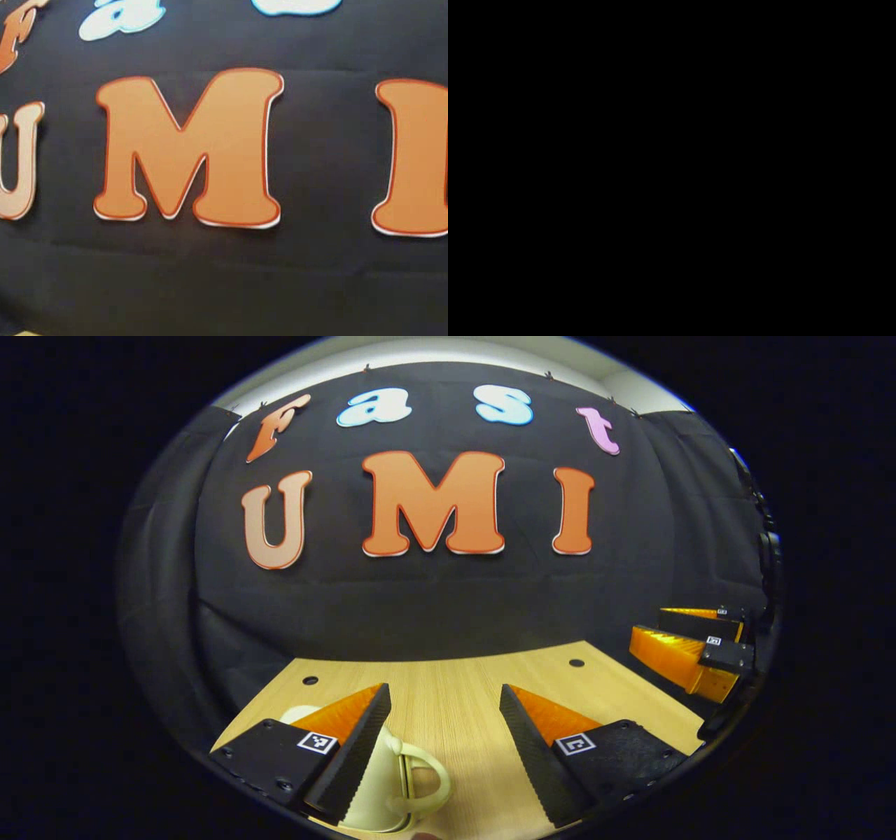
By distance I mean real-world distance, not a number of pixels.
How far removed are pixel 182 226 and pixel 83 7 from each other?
68.9 cm

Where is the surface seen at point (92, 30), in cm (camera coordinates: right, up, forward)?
(-30.3, 38.7, 69.8)

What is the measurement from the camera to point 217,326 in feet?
1.820

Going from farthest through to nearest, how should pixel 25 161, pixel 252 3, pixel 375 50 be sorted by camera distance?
pixel 25 161
pixel 252 3
pixel 375 50

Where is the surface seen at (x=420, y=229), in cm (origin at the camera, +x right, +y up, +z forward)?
(32.2, -9.9, 47.4)

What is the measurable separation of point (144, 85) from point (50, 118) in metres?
0.241

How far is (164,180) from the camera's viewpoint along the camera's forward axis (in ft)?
1.902

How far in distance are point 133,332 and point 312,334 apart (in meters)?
0.367

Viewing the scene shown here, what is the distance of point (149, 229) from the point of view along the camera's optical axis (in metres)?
0.587

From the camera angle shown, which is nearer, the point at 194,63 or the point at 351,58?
the point at 351,58

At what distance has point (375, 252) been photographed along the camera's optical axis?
1.617ft

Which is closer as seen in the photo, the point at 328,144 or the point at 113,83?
the point at 328,144

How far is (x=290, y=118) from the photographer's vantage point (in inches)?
21.29

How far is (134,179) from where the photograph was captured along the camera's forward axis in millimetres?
596

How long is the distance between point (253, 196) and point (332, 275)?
0.201 meters

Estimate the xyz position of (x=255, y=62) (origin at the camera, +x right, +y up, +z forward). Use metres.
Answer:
(0.054, 0.216, 0.570)

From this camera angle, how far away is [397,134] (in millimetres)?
495

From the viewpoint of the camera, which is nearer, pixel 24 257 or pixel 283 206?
pixel 283 206

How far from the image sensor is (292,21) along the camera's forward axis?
0.566m

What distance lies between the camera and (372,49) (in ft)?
1.707

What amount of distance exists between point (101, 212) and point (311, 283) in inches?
16.30

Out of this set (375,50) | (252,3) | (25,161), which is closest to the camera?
(375,50)

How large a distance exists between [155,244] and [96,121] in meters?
0.303
